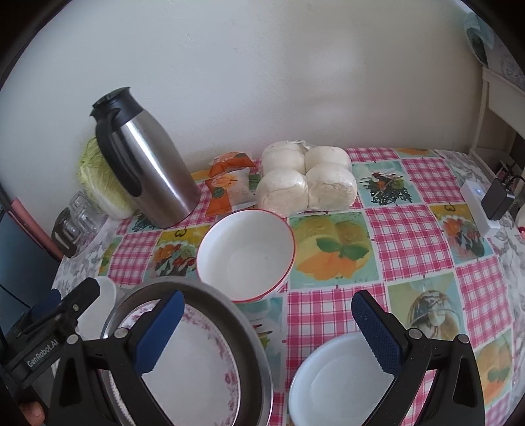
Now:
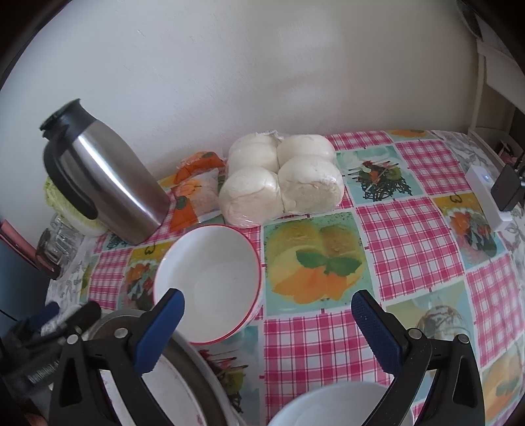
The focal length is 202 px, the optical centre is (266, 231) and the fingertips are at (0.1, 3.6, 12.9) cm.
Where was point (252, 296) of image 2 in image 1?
[284, 269]
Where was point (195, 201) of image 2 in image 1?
[231, 192]
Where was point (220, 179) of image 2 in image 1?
[250, 177]
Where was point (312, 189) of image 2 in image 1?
[332, 190]
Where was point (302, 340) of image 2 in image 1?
[319, 309]
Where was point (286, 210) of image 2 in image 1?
[310, 205]
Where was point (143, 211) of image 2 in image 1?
[177, 199]
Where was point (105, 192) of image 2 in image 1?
[146, 176]
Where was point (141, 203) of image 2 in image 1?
[176, 191]
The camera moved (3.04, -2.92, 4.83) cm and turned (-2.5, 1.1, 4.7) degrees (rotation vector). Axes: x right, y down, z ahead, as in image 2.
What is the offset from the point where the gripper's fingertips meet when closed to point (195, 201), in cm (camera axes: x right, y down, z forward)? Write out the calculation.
Same point in image 1: (231, 192)
Lens distortion: too large to triangulate
Depth ≈ 26.3 cm
Right of the camera ≈ -9.7 cm
Down from the camera ≈ -4.1 cm
Offset = (right, down, depth) - fingertips = (-9.7, -4.1, 26.3) - (0.1, 3.6, 12.9) = (-9.8, -7.7, 13.4) cm
If I closed now, would that point be between the fingertips? no
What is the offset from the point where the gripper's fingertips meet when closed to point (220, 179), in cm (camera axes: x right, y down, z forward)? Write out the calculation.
Same point in image 1: (250, 177)
Lens distortion: too large to triangulate
Depth ≈ 32.0 cm
Right of the camera ≈ -7.6 cm
Down from the camera ≈ -8.5 cm
Offset = (right, down, depth) - fingertips = (-7.6, -8.5, 32.0) - (0.1, 3.6, 12.9) = (-7.7, -12.1, 19.1) cm
If I closed now, would that point be between the fingertips? no
